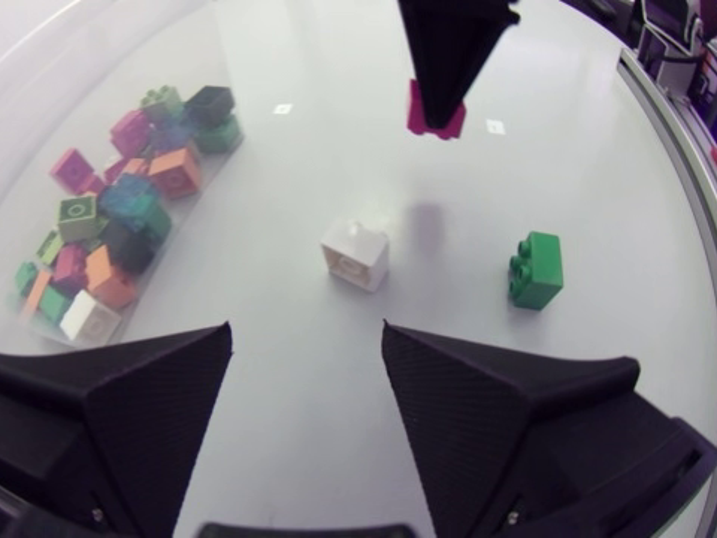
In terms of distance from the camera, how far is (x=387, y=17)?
393 mm

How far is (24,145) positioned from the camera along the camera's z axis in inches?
3.34

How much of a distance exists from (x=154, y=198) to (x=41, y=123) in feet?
0.339

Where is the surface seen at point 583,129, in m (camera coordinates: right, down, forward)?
(0.223, -0.125, 0.254)

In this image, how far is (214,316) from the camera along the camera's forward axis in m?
0.193

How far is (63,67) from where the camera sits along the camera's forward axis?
86 mm

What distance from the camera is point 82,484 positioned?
30mm

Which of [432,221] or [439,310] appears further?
[432,221]

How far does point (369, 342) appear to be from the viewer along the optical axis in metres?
0.181

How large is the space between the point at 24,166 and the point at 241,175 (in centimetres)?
17.2

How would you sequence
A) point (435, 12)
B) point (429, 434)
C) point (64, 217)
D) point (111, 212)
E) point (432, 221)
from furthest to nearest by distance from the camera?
point (432, 221) → point (111, 212) → point (64, 217) → point (435, 12) → point (429, 434)

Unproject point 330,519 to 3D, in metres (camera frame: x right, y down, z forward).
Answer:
(-0.008, 0.125, 0.135)

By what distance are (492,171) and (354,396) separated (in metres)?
0.183

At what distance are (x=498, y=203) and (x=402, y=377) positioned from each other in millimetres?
165

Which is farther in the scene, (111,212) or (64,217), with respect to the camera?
(111,212)

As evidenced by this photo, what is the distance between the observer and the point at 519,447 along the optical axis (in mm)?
45

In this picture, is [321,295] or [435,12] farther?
[321,295]

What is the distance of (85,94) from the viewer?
0.110 meters

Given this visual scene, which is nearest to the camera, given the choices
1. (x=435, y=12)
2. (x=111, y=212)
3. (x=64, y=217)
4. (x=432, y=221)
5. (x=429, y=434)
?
(x=429, y=434)

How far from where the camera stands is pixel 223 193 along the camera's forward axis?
24.2 cm

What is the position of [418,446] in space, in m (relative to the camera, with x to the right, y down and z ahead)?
(0.018, 0.048, 0.083)

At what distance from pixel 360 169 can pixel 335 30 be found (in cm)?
28.7

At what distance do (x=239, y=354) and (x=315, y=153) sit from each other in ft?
0.534
